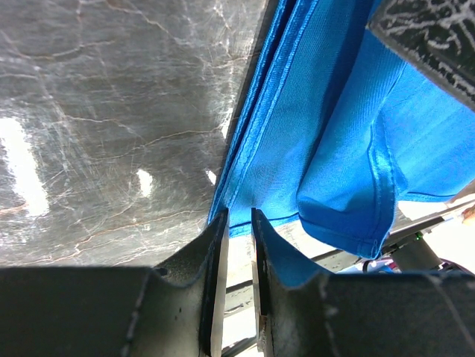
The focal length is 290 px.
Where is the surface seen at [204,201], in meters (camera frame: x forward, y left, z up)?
(0.137, 0.015, -0.011)

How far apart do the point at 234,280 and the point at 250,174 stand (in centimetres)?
17.4

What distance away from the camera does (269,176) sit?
0.461ft

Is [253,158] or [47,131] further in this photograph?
[253,158]

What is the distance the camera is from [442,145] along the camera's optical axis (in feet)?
0.633

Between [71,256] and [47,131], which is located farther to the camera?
[71,256]

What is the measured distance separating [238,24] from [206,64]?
0.043 ft

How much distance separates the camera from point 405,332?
1.15 inches

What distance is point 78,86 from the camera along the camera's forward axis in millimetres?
70

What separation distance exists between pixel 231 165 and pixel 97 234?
0.208 feet

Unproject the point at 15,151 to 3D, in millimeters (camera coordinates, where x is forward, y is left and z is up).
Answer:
(77, 58, 7)

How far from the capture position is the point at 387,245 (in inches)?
18.57

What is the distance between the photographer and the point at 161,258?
16.7 cm

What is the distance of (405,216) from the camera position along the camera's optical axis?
38.8 cm

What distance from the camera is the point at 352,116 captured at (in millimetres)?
116

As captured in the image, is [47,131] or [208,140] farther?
[208,140]

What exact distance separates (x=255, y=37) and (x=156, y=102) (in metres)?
0.032

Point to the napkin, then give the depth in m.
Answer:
[335,134], 0.125 m
